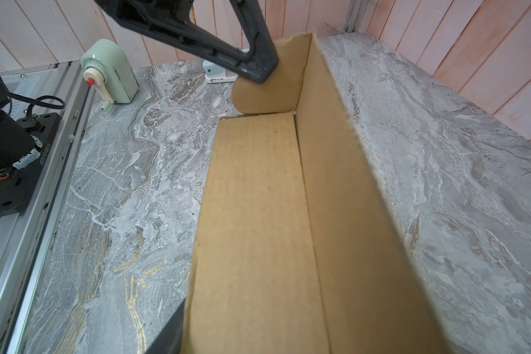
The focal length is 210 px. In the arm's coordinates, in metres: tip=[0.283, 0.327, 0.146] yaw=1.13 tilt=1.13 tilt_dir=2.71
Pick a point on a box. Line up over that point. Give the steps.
Box: pixel (292, 288)
Spot straight below the gripper: (257, 330)
Offset right in the picture ≈ 0.012 m
Offset up in the picture ≈ -0.003 m
Picture right, in the arm's axes = (cos(yaw), sin(yaw)) = (cos(1.13), sin(1.13)) = (0.427, 0.904)
Picture up, in the arm's axes = (-sin(yaw), cos(yaw)) = (-0.904, 0.427)
Move = offset right × picture right + offset up × picture up = 0.012 × (0.427, 0.904) + (-0.003) × (-0.904, 0.427) = (0.008, 0.010) m
Target = tip + move = (0.283, 0.327) + (0.008, 0.010) = (0.291, 0.337) m
Distance to move = √(0.008² + 0.010²) = 0.013 m
Lined up before moving (within 0.02 m)? 0.013 < 0.02, so yes
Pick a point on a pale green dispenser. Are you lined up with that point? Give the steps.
Pale green dispenser: pixel (107, 73)
Spot straight below the gripper: (257, 330)
Offset right in the picture ≈ -0.264 m
Offset up in the picture ≈ 0.343 m
Picture right, in the arm's axes = (cos(yaw), sin(yaw)) = (cos(1.13), sin(1.13)) = (0.427, 0.904)
Picture up, in the arm's axes = (-sin(yaw), cos(yaw)) = (-0.904, 0.427)
Move = offset right × picture right + offset up × picture up = -0.264 × (0.427, 0.904) + 0.343 × (-0.904, 0.427) = (-0.423, -0.092) m
Target = tip + move = (0.283, 0.327) + (-0.423, -0.092) = (-0.140, 0.235) m
Distance to move = √((-0.423)² + (-0.092)²) = 0.433 m
Lined up (within 0.02 m)? 0.433 ≥ 0.02, so no
